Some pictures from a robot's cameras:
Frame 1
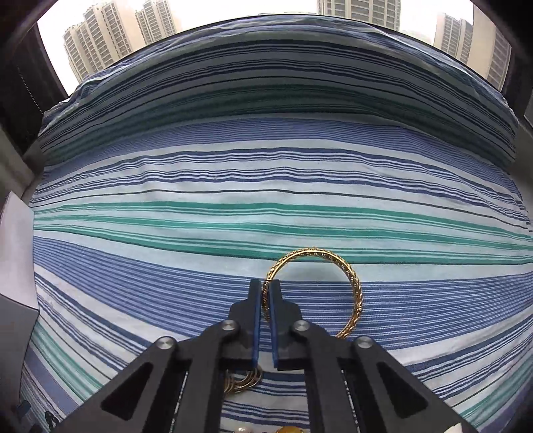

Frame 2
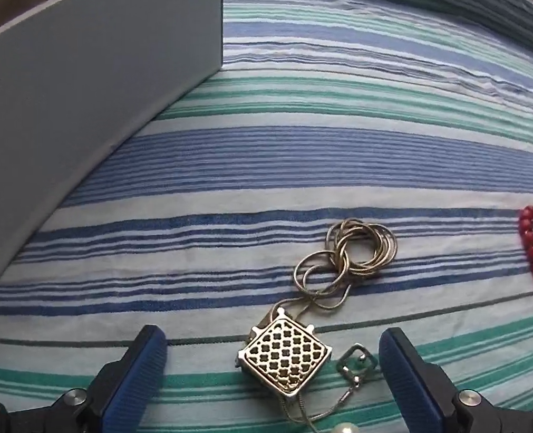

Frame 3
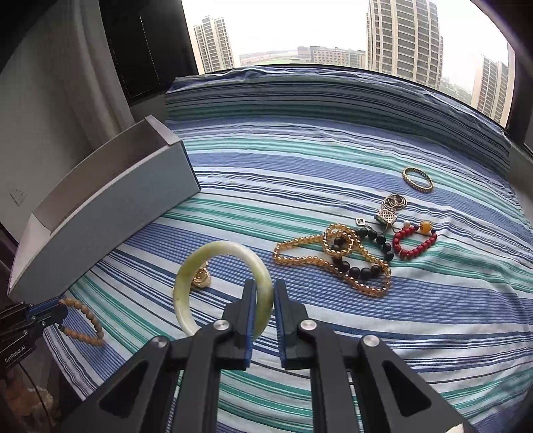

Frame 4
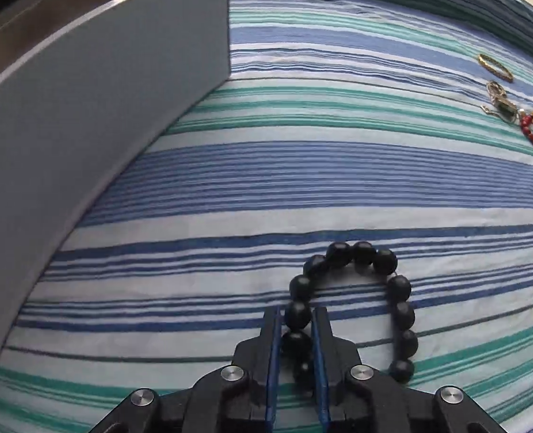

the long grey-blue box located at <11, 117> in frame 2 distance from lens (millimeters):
101
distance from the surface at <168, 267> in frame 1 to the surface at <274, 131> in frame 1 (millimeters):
175
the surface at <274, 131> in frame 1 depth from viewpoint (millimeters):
209
